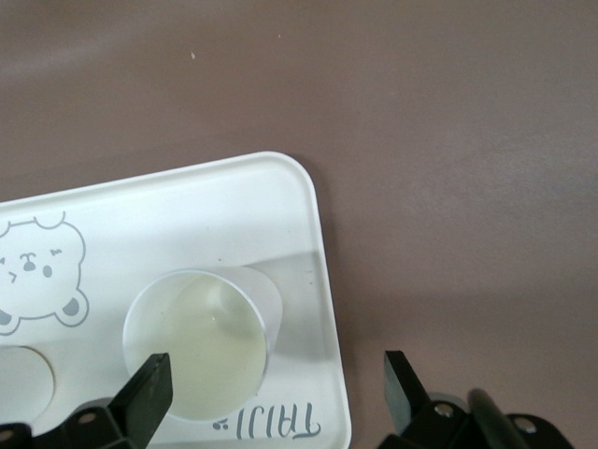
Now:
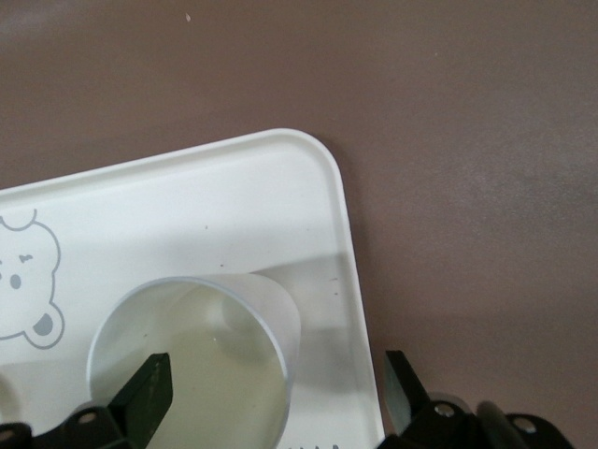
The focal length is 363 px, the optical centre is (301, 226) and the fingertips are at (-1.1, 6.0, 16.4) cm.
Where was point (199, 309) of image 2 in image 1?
[202, 293]
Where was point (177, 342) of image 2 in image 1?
[185, 319]
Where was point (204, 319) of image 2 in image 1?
[205, 301]
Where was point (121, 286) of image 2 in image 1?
[138, 276]
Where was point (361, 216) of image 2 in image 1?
[331, 221]
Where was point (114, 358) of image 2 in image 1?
[140, 331]
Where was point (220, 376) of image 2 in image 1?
[217, 346]
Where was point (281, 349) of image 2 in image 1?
[266, 327]
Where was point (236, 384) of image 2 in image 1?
[230, 353]
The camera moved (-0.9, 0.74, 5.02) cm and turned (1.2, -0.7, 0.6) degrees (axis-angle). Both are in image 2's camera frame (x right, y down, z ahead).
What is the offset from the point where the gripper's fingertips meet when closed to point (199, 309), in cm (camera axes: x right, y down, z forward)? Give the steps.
Same point in image 1: (202, 293)
Lens distortion: small
Corrected for the turn = (202, 293) rotated by (-1.2, 0.7, -0.6) degrees = (207, 302)
Disparity in x = 207 - 199 = 8 px, too small to triangulate
Depth by eye ≈ 20.1 cm
Right of the camera = (x - centre x) · depth / focal length = (199 - 301) · 20.1 / 363 = -5.6 cm
Down from the camera = (y - centre y) · depth / focal length = (309 - 226) · 20.1 / 363 = 4.6 cm
Offset = (right, down, depth) - fingertips = (-5.6, 4.6, 20.1) - (-1.1, 6.0, 16.4) = (-4.5, -1.4, 3.7) cm
Would closing now pinch that exact spot? no
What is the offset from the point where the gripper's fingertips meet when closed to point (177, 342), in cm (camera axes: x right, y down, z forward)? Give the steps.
Same point in image 1: (185, 319)
Lens distortion: small
Corrected for the turn = (185, 319) rotated by (-1.2, 0.7, -0.6) degrees = (190, 328)
Disparity in y = 328 - 342 = -14 px
Pixels from centre = 328 - 226 = 102 px
Depth = (focal length · move down - pixels from centre · move ahead) / disparity = (363 · 0.74 - 102 · 5.02) / (-14) = (268.62 - 512.04) / (-14) = -243.42 / (-14) = 17.4 cm
Right of the camera = (x - centre x) · depth / focal length = (177 - 301) · 17.4 / 363 = -5.9 cm
Down from the camera = (y - centre y) · depth / focal length = (342 - 226) · 17.4 / 363 = 5.6 cm
Offset = (right, down, depth) - fingertips = (-5.9, 5.6, 17.4) - (-1.1, 6.0, 16.4) = (-4.8, -0.4, 1.0) cm
Would closing now pinch that exact spot? maybe
